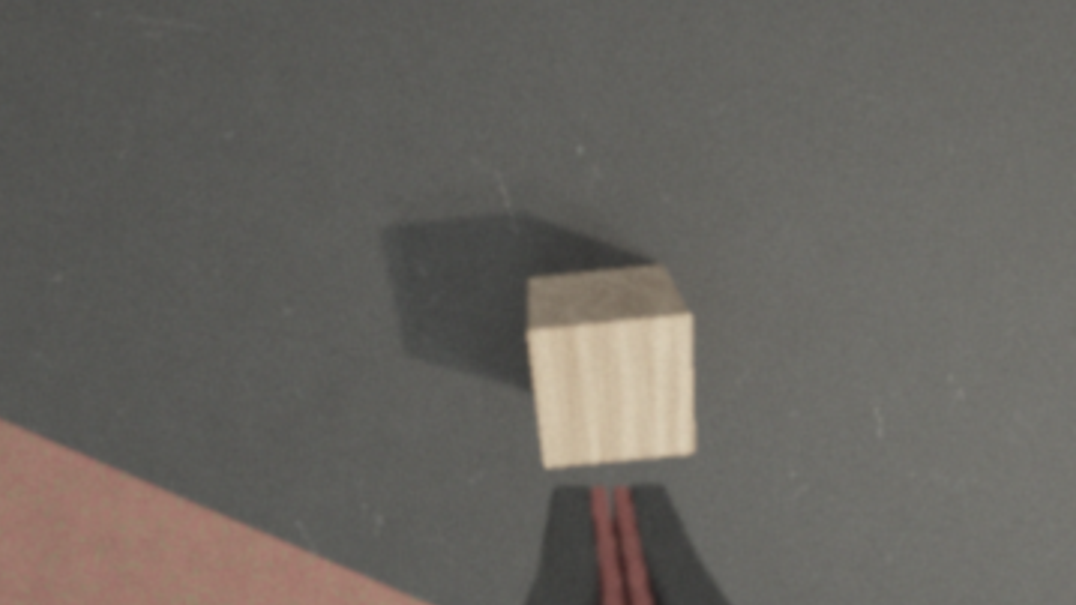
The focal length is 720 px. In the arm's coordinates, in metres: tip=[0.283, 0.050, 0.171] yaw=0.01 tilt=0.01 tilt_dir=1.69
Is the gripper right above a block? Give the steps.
Block: at (609, 366)
Where the gripper would land: (563, 232)
Error right in the picture: about 0.013 m
Error up in the picture: about -0.031 m
Picture right, in the arm's axes = (cos(yaw), sin(yaw)) = (cos(0.01), sin(0.01)) = (1.000, 0.010)
Picture up, in the arm's axes = (-sin(yaw), cos(yaw)) = (-0.010, 1.000)
Move = error right * picture right + error up * picture up = 0.013 * (1.000, 0.010) + (-0.031) * (-0.010, 1.000) = (0.013, -0.031) m
Goal = tip + move = (0.283, 0.050) + (0.013, -0.031) = (0.296, 0.019) m
Distance to move = sqrt(0.013^2 + (-0.031)^2) = 0.034 m
Lined up (within 0.02 m)? 0.034 >= 0.02, so no
